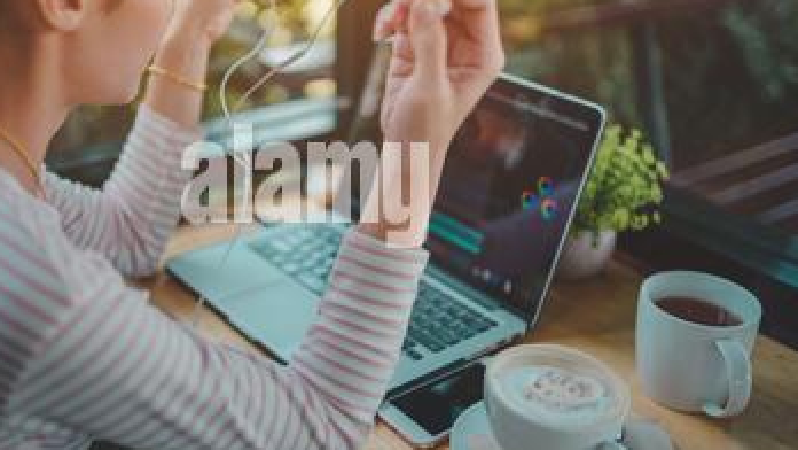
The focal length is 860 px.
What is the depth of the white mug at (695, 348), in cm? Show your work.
Edge pixels: (697, 271), (697, 413)
Actual size ≈ 15.1 cm
Size in pixels = 413 − 271 = 142 px
Distance from the camera = focal length × actual size / size in pixels = 860 × 15.1 / 142 = 91.5 cm
